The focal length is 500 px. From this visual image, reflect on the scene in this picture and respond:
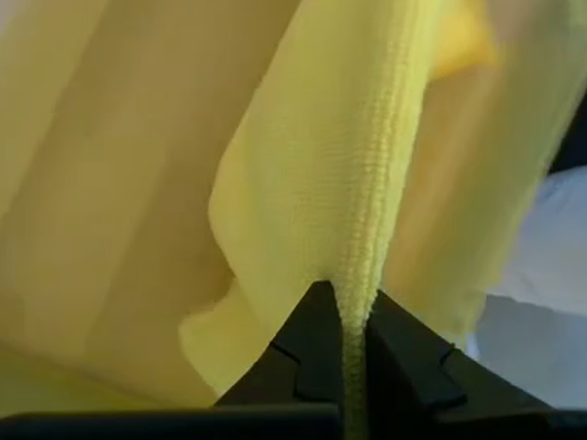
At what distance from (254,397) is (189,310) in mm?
169

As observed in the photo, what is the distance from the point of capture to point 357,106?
0.324 ft

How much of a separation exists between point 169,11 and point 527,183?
0.511ft

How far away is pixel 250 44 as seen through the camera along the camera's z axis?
0.213 meters

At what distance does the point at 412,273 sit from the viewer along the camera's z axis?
213 mm

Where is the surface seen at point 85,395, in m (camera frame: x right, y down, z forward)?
(-0.089, 0.076, 0.214)

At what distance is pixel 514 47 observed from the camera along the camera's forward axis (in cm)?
21.3

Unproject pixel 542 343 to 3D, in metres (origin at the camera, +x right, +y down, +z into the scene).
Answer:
(0.587, 0.290, 1.173)

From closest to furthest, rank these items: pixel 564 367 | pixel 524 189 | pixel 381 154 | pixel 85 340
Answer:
pixel 381 154, pixel 524 189, pixel 85 340, pixel 564 367

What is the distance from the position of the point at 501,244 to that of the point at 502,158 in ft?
0.117

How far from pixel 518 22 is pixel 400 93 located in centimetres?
15.6

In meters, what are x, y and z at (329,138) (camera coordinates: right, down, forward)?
(0.008, -0.017, 0.107)

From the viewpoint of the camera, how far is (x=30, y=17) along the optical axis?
19.0 centimetres

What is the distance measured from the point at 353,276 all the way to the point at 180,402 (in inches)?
6.62

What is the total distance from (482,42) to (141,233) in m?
0.170

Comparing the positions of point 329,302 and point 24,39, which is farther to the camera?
point 24,39

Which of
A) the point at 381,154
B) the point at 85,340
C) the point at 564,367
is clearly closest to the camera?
the point at 381,154

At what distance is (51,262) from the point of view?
0.684 feet

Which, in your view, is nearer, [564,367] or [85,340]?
[85,340]

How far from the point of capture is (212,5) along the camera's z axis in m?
0.207

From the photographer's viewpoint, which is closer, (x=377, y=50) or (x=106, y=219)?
(x=377, y=50)

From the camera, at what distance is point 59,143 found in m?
0.201

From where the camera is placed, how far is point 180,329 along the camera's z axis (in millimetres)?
224
